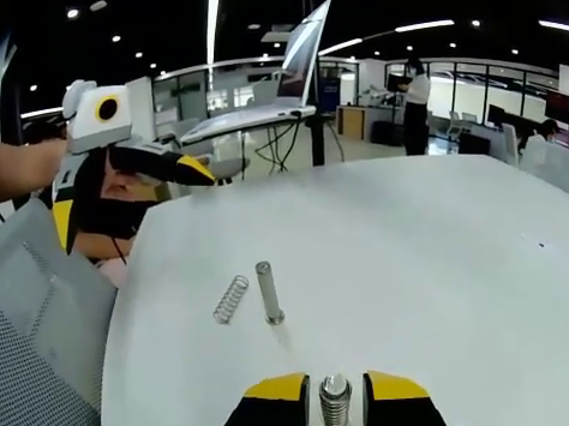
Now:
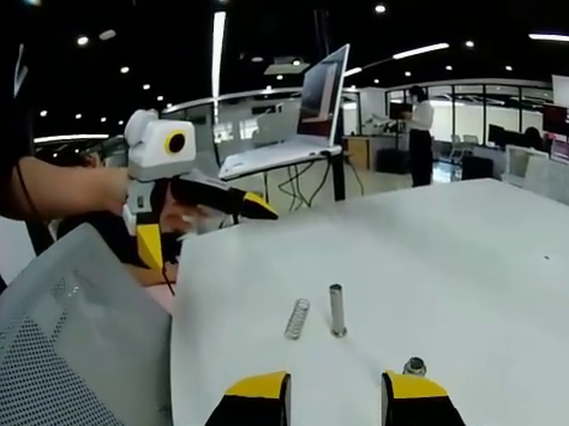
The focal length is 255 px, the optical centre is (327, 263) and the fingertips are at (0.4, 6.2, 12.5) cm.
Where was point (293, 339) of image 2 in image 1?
[224, 323]
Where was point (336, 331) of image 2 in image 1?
[271, 317]
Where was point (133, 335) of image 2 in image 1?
[76, 312]
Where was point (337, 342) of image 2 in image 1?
[272, 330]
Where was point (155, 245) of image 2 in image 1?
[63, 222]
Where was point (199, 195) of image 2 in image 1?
[136, 162]
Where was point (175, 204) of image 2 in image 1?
[118, 174]
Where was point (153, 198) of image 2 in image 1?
[80, 171]
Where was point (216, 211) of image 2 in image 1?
[153, 179]
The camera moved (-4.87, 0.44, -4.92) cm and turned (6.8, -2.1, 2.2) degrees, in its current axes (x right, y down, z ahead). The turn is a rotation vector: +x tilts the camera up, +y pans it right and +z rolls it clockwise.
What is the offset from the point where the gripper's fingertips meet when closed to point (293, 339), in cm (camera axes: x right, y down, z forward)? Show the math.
Same point in image 1: (224, 323)
Lens distortion: too large to triangulate
Depth ~ 25.6 cm
Right of the camera ~ -3.5 cm
Down from the camera ~ 8.0 cm
Offset = (right, down, depth) - fingertips = (-3.5, 8.0, 25.6) - (0.4, 6.2, 12.5) = (-3.9, 1.8, 13.1) cm
Between the fingers? no
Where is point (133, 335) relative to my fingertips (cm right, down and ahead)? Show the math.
Same point in image 1: (76, 312)
Lens distortion: too large to triangulate
Depth ~ 21.1 cm
Right of the camera ~ -21.2 cm
Down from the camera ~ 7.9 cm
Offset = (right, down, depth) - fingertips = (-21.2, 7.9, 21.1) - (0.4, 6.2, 12.5) = (-21.6, 1.7, 8.6) cm
Between the fingers? no
